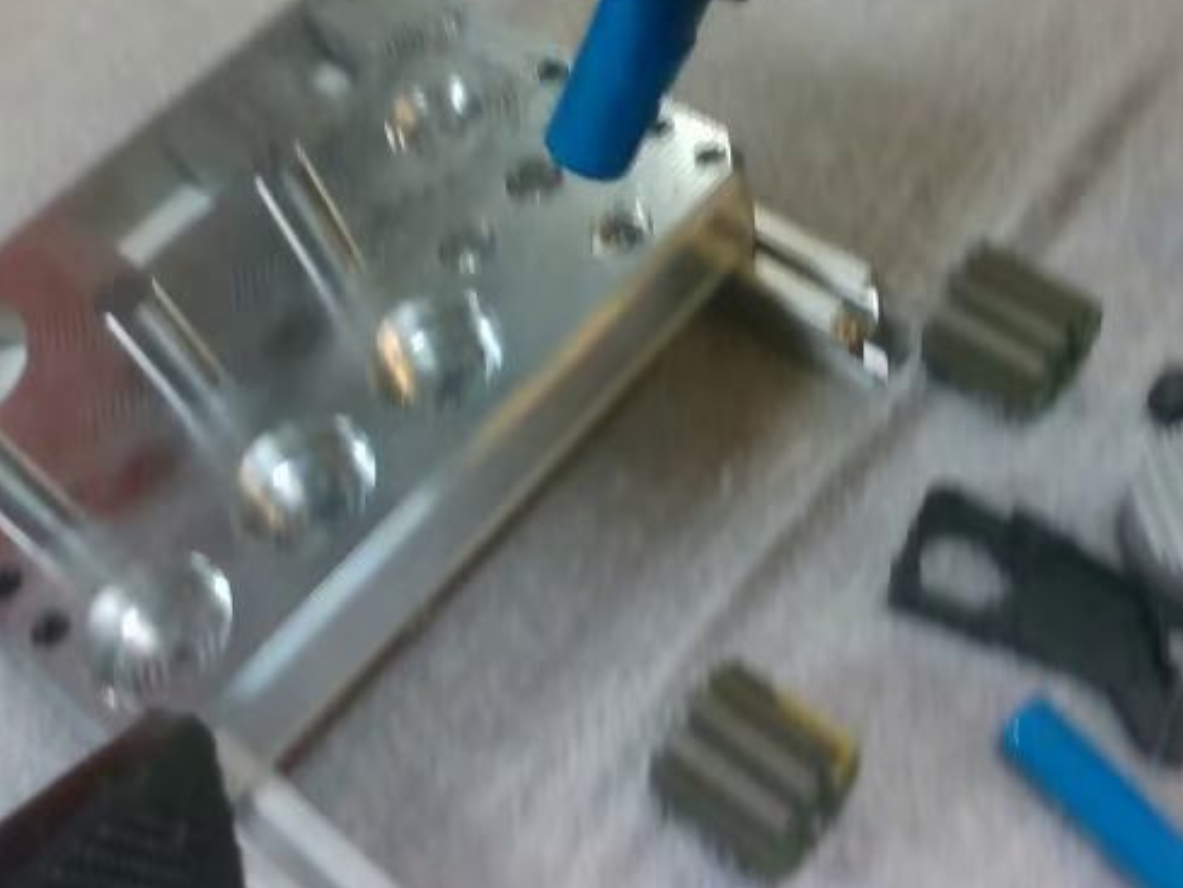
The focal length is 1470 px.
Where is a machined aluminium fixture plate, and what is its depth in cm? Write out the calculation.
Position in the image: (325, 318)
Endpoints: (5, 635), (561, 61)
Size in pixels = √((561 − 5)² + (635 − 61)²) = 799 px
Actual size ≈ 22.7 cm
Distance from the camera = focal length × actual size ÷ size in pixels = 1470 × 22.7 ÷ 799 = 41.8 cm
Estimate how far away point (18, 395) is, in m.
0.423
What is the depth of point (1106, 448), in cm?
42.8
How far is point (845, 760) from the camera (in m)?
0.361
